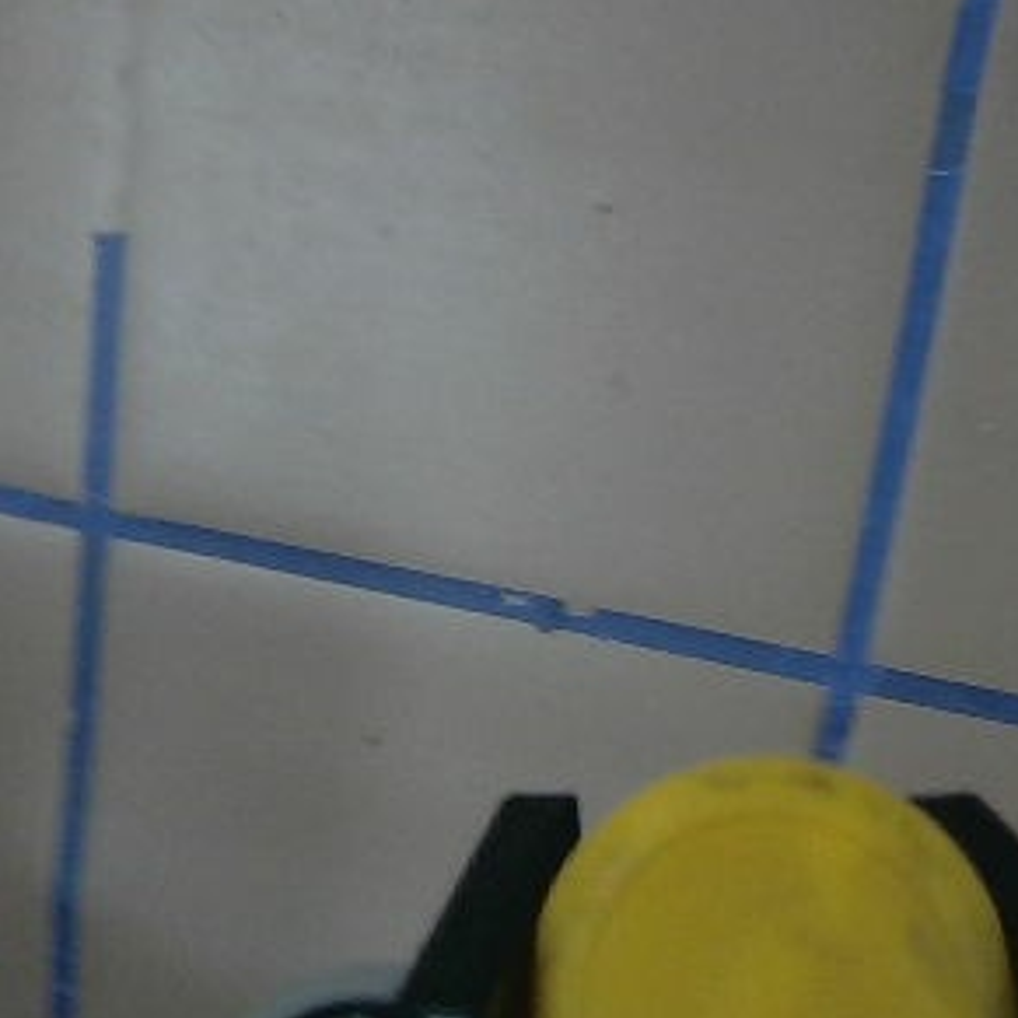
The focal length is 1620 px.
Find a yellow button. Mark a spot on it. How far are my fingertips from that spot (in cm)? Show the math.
Where the fingertips would meet: at (742, 895), depth ≈ 16.0 cm
Yellow button: at (771, 953), depth ≈ 12.6 cm
Ahead = object depth − fingertip depth = 12.6 − 16.0 = -3.4 cm
Right of the fingertips ≈ 0.0 cm
Down from the fingertips ≈ -0.8 cm
Distance = √(ahead² + right² + down²) = √((-3.4)² + 0.0² + (-0.8)²) = 3.5 cm
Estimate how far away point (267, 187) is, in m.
0.489
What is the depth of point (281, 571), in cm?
51.9
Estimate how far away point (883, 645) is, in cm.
48.5
